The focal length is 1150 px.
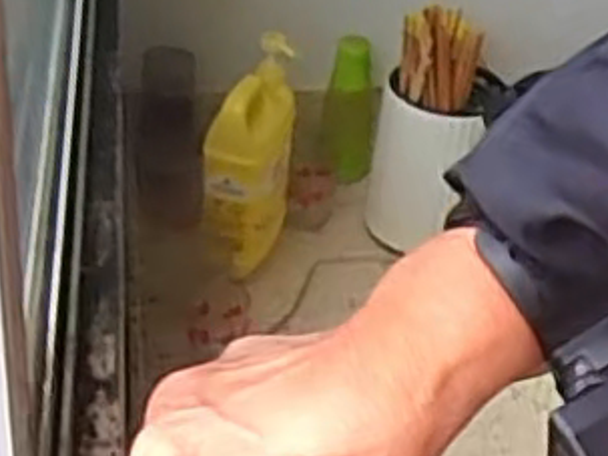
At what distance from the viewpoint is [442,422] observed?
0.998ft

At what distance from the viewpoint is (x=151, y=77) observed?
144.6 centimetres

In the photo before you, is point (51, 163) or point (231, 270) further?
point (231, 270)

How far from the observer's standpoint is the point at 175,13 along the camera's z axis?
4.956 ft

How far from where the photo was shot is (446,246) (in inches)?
12.64

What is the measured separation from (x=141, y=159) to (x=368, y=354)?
45.84 inches

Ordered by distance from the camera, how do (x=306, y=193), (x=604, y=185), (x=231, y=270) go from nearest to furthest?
(x=604, y=185) < (x=231, y=270) < (x=306, y=193)

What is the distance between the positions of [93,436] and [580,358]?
1.113ft

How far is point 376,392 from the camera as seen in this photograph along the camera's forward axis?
0.303 metres

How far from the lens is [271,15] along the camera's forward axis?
1.574m

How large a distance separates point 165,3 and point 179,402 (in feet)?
4.052

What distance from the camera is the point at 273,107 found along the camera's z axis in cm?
130.1

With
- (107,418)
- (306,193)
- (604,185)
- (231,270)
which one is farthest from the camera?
(306,193)

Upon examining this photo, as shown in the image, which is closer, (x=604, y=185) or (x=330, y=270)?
(x=604, y=185)

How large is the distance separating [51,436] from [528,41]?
1.410 meters

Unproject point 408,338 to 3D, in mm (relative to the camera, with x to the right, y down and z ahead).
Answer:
(28, 29, 307)

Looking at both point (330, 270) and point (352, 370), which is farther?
point (330, 270)

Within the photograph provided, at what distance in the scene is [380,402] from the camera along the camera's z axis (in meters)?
0.302

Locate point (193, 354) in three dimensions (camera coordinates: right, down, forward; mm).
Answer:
(-116, 133, 1223)

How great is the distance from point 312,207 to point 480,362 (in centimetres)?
119.0

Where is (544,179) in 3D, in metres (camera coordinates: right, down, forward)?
(0.062, -0.012, 0.292)

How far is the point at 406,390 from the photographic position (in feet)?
0.989

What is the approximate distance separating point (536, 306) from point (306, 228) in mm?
1162
